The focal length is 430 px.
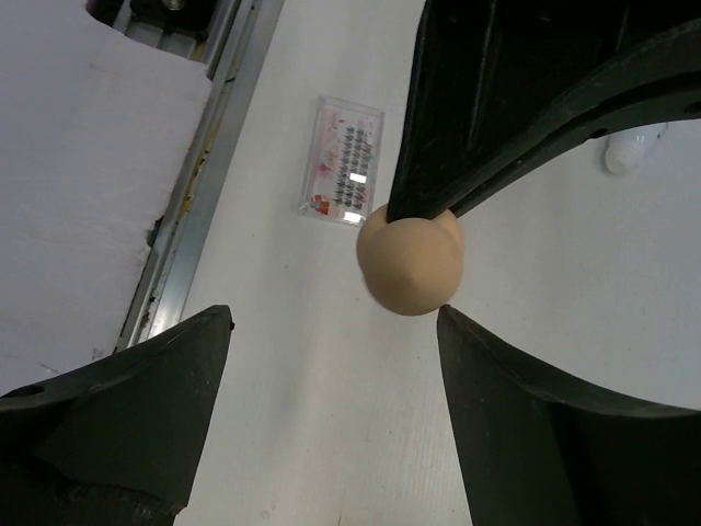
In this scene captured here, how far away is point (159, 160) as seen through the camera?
35.8 centimetres

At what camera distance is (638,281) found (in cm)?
43.3

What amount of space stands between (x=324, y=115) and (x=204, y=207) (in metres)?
0.141

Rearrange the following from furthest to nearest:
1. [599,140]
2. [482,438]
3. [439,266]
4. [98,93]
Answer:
1. [599,140]
2. [98,93]
3. [439,266]
4. [482,438]

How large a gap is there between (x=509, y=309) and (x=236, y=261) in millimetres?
248

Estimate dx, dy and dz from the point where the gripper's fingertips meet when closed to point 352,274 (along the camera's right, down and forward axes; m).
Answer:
(0.007, -0.012, 0.221)

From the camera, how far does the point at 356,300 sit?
36.6 cm

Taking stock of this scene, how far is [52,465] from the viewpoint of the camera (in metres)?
0.062

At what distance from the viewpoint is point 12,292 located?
310 mm

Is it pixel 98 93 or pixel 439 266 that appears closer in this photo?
pixel 439 266

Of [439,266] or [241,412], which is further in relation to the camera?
[241,412]

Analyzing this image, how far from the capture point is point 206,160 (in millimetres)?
372

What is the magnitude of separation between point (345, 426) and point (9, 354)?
0.250 meters

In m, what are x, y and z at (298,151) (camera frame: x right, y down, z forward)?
(-0.047, -0.106, 0.387)

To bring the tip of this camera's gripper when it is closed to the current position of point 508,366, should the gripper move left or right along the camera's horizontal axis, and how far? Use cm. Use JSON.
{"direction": "right", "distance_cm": 4.1}

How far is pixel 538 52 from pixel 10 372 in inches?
14.54

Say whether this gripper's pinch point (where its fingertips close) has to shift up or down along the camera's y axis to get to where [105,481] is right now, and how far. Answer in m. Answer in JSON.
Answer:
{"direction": "down", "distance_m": 0.021}

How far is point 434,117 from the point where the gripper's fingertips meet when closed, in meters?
0.079

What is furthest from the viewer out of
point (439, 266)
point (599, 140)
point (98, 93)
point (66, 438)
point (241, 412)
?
point (599, 140)

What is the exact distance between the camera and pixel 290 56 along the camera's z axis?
409 mm

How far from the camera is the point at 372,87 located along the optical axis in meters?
0.420

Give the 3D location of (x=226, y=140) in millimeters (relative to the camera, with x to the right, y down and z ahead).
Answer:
(-110, -114, 379)

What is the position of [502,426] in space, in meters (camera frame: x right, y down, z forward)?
(0.031, 0.032, 0.087)

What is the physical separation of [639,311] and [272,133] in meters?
0.397

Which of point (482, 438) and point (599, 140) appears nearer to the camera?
point (482, 438)

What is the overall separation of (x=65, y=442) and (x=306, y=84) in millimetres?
395

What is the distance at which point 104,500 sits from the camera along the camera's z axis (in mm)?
76
